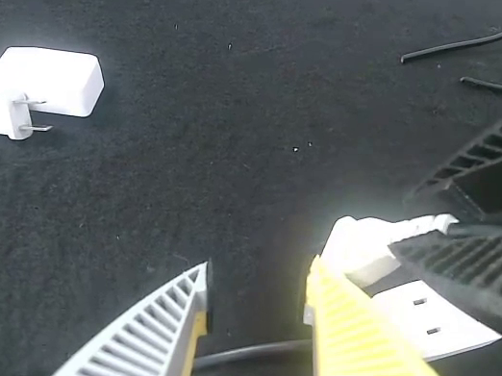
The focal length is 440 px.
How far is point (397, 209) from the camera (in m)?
0.214
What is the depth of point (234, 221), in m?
0.204
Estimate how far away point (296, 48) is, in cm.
27.6
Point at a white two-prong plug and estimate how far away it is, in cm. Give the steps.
Position in the image: (3, 114)
Endpoints: (4, 94), (4, 134)
Size in the image = 134 - 94 = 40 px
True size ≈ 1.9 cm
Depth = focal length * true size / size in the image = 440 * 1.9 / 40 = 20.9 cm
